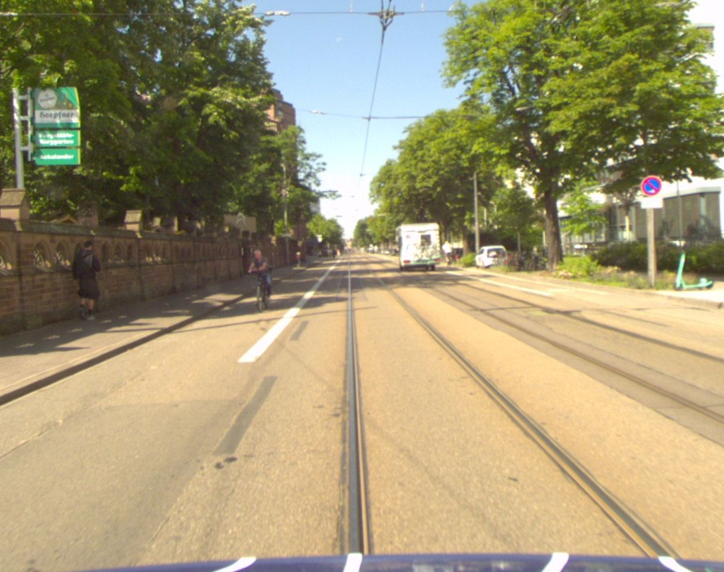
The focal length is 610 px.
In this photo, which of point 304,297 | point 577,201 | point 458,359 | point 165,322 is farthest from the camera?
point 577,201

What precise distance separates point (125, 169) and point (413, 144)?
23597mm

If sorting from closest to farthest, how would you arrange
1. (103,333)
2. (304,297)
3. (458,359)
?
(458,359) → (103,333) → (304,297)

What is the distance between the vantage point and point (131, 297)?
18018mm

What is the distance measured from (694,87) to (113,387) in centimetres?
1784

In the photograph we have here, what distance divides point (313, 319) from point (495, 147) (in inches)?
650

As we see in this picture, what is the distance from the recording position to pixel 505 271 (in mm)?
33781

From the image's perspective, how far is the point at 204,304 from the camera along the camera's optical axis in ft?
64.3

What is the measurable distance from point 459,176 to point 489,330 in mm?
36357

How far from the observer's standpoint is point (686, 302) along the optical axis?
15533mm

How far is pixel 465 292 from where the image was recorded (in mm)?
20819

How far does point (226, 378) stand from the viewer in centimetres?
836

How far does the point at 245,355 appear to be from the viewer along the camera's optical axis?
10.1 m

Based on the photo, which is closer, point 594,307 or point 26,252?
point 26,252

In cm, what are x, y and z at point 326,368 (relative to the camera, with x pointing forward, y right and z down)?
(864, -51, 114)

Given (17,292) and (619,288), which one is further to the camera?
(619,288)

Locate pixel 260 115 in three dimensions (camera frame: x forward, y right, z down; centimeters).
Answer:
(3245, -557, -932)

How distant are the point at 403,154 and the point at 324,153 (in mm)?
17662

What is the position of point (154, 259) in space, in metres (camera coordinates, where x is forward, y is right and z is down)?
(20.43, -7.02, -0.91)

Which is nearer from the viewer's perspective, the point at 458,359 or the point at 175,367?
the point at 458,359

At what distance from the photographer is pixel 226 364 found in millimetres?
9327

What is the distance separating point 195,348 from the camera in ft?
37.0

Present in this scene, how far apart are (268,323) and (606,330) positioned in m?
7.47
